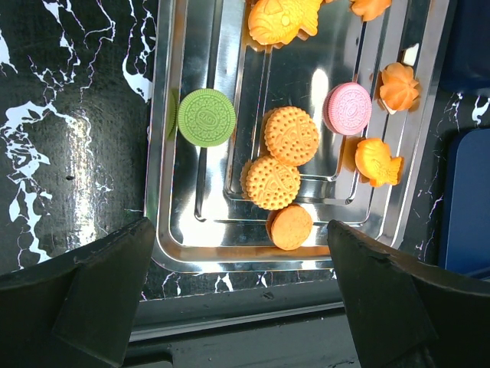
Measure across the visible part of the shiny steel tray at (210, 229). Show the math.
True size: about 20.1 cm
Edges: (297, 39), (297, 268)
Apparent size = 268 - 39 = 229 px
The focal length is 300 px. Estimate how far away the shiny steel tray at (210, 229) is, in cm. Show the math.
Depth = focal length * true size / apparent size = 300 * 20.1 / 229 = 26.3 cm
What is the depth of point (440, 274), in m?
0.08
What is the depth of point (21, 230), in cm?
21.3
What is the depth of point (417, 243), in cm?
33.4
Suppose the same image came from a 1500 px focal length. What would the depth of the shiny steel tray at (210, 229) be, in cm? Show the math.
Depth = focal length * true size / apparent size = 1500 * 20.1 / 229 = 131.7 cm
